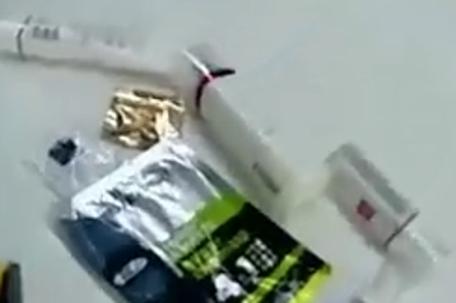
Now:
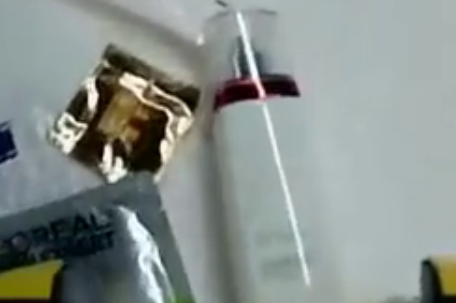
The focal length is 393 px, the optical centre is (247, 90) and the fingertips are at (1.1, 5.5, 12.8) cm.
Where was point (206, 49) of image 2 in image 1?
[174, 73]
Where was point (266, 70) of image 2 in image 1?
[214, 69]
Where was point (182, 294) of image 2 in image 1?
[223, 187]
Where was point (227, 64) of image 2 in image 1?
[191, 76]
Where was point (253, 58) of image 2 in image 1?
[204, 67]
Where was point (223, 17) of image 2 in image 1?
[179, 55]
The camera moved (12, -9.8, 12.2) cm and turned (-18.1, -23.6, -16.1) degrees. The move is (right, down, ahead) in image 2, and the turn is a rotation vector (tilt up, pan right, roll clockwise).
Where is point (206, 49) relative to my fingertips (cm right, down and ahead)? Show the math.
In image 1: (174, 73)
Lens distortion: small
With the camera's turn undone = (174, 73) rotated by (18.1, 23.6, 16.1) degrees = (366, -56)
Parallax in x = 366 − 206 = 160 px
Pixels from centre = 366 − 247 = 119 px
Depth = (focal length × move right − pixels from centre × move ahead) / parallax = (393 × 12 − 119 × 12.2) / 160 = (4716 − 1451.8) / 160 = 3264.2 / 160 = 20.4 cm
Right of the camera = (x − centre x) × depth / focal length = (206 − 247) × 20.4 / 393 = -2.1 cm
Down from the camera = (y − centre y) × depth / focal length = (49 − 90) × 20.4 / 393 = -2.1 cm
From the fingertips = (right, down, depth) − fingertips = (-2.1, -2.1, 20.4) − (1.1, 5.5, 12.8) = (-3.2, -7.6, 7.6) cm
Would the fingertips close on that exact spot? no
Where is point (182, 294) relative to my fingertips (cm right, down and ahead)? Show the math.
In image 1: (223, 187)
Lens distortion: too large to triangulate
Depth ≈ 15.3 cm
Right of the camera ≈ -2.8 cm
Down from the camera ≈ 8.9 cm
From the fingertips = (right, down, depth) − fingertips = (-2.8, 8.9, 15.3) − (1.1, 5.5, 12.8) = (-3.9, 3.4, 2.5) cm
Would the fingertips close on that exact spot? no
